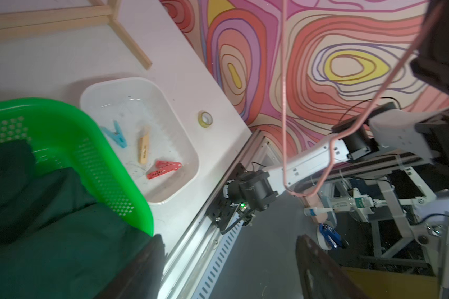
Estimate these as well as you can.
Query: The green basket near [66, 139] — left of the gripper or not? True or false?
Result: true
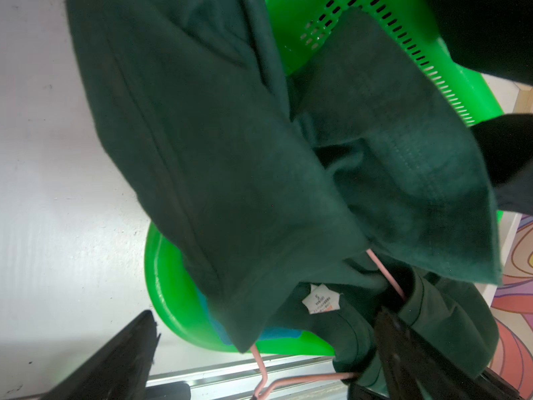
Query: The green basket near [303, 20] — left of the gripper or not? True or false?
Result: false
